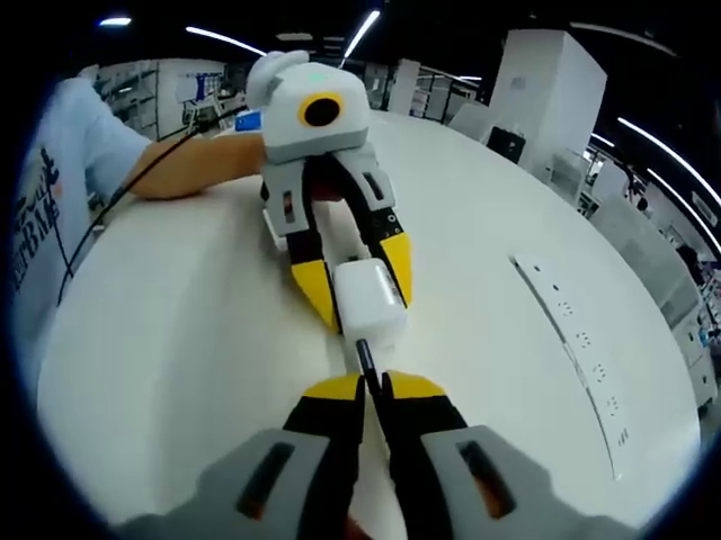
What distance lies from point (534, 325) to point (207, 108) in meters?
5.158

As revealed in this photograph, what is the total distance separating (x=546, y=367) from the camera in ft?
0.494

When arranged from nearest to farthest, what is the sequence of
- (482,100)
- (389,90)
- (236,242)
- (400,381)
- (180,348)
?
(400,381), (180,348), (236,242), (482,100), (389,90)

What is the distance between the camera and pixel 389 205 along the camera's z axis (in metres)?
0.166

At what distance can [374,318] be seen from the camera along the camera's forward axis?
0.129 meters

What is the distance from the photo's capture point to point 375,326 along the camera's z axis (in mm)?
128

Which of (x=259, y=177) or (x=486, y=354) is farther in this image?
(x=259, y=177)

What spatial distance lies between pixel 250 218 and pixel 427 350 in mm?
221

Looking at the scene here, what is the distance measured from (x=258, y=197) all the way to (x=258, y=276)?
5.82 inches

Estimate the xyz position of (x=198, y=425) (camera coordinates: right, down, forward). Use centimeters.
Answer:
(-9.9, 8.8, 8.6)

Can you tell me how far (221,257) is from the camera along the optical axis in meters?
0.185

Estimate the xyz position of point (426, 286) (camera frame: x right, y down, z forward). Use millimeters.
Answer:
(46, 12, 200)

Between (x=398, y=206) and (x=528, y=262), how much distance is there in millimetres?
186

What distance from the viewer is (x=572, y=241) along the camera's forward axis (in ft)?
1.214

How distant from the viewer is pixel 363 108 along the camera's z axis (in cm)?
13.1

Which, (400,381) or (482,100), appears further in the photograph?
(482,100)

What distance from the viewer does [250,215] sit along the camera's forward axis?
0.783ft
